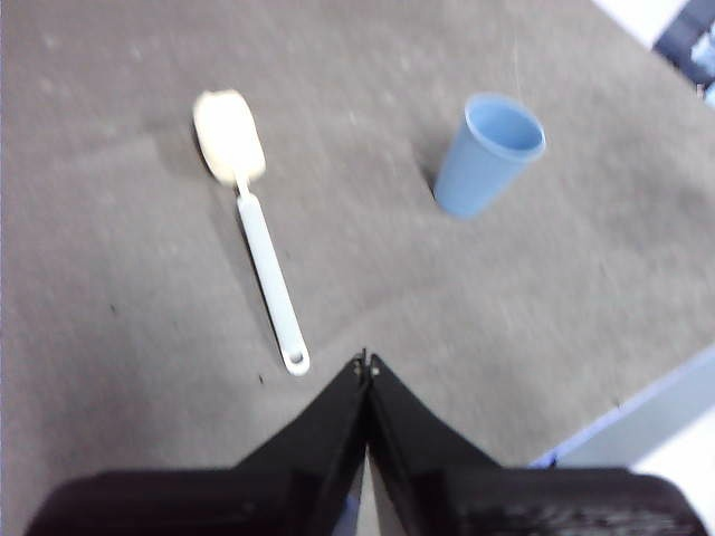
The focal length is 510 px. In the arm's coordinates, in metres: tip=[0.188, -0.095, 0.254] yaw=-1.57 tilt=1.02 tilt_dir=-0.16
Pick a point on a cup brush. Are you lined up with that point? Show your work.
Cup brush: pixel (251, 218)
Where the gripper would land if it went straight down: below the picture
Offset right in the picture ≈ -0.044 m
Offset up in the picture ≈ 0.238 m
Picture right, in the arm's axes = (cos(yaw), sin(yaw)) = (cos(-1.57), sin(-1.57)) = (0.001, -1.000)
Picture up, in the arm's axes = (-sin(yaw), cos(yaw)) = (1.000, 0.001)
Move = offset right × picture right + offset up × picture up = -0.044 × (0.001, -1.000) + 0.238 × (1.000, 0.001) = (0.238, 0.044) m
Target = tip + move = (0.188, -0.095) + (0.238, 0.044) = (0.426, -0.051) m
Length of the move = √(0.238² + 0.044²) = 0.242 m
Lined up (within 0.02 m)? 0.242 ≥ 0.02, so no
